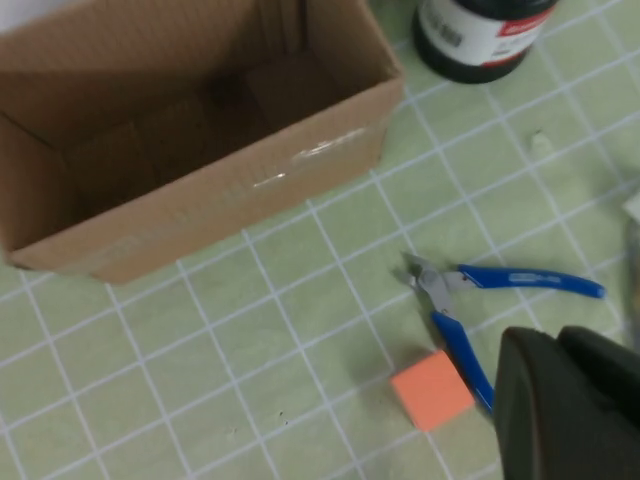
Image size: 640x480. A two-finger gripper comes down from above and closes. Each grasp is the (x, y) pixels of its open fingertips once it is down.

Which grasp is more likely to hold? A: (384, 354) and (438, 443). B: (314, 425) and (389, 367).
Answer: A

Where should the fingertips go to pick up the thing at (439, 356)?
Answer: [[385, 412], [467, 365]]

